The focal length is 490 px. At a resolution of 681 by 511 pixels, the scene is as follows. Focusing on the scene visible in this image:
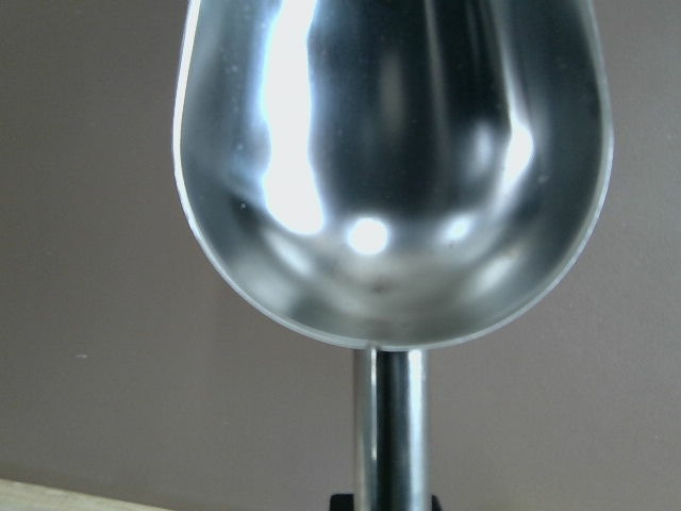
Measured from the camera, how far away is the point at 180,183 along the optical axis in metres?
0.124

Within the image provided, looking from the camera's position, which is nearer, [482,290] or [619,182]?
[482,290]

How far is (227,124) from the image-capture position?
12.9cm

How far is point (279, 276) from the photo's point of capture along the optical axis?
12.8cm

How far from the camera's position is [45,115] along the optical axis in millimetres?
263

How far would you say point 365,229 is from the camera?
0.132m

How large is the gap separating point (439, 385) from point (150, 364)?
0.167 m

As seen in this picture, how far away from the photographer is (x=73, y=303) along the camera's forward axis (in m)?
0.279

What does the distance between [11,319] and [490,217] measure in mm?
277

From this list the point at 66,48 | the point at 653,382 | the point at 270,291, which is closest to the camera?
the point at 270,291

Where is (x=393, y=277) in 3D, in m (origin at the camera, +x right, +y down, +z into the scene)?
(0.014, 0.006, 0.130)

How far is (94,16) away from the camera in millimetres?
254

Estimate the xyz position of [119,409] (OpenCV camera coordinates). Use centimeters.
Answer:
(-13.0, 9.1, 28.8)

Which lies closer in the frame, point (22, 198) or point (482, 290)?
point (482, 290)

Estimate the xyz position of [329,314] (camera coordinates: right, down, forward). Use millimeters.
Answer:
(-3, 15, 125)

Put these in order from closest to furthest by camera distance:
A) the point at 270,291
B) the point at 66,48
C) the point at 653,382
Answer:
the point at 270,291
the point at 66,48
the point at 653,382

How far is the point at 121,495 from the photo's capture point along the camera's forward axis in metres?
0.296

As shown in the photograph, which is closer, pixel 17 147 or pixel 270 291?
pixel 270 291

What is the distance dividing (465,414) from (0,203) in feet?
0.940

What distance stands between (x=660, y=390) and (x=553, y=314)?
7.7 cm

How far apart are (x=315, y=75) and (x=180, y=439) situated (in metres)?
0.239

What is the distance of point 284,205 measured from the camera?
13.1 centimetres

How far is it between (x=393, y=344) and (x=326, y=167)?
5.0 cm
